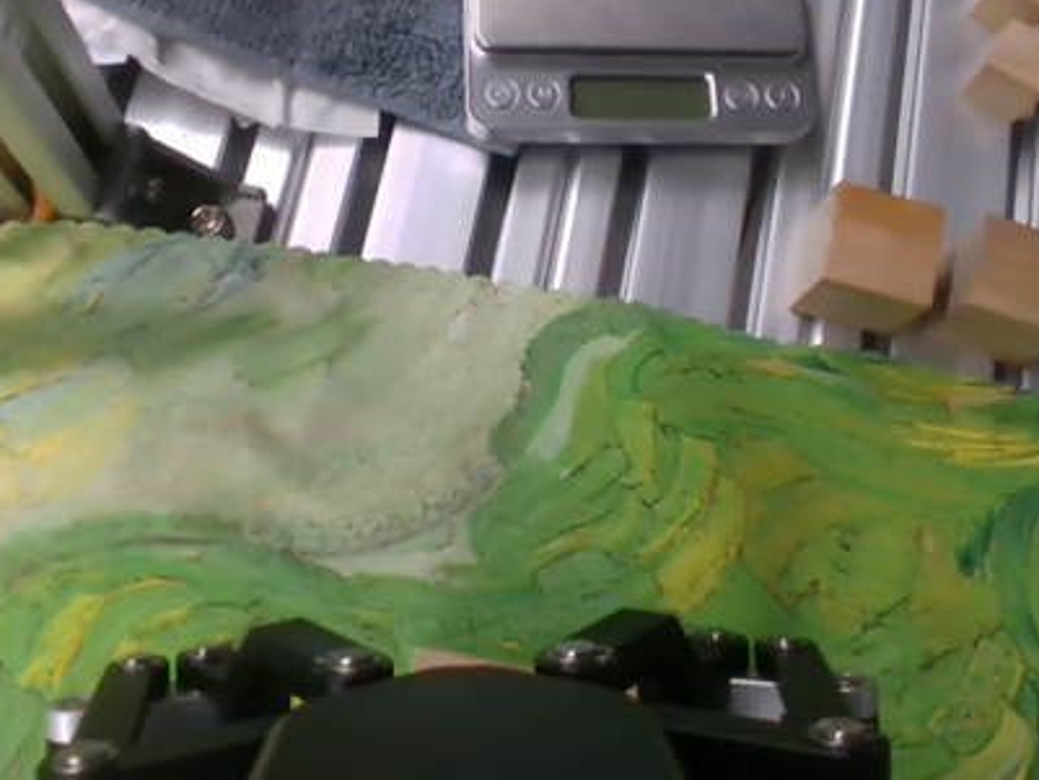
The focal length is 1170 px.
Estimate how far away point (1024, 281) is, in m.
0.330
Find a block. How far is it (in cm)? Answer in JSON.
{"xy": [871, 234], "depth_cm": 33.0}
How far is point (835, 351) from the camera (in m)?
0.348
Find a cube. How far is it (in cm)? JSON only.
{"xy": [1014, 263], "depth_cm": 33.2}
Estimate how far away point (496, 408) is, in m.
0.334
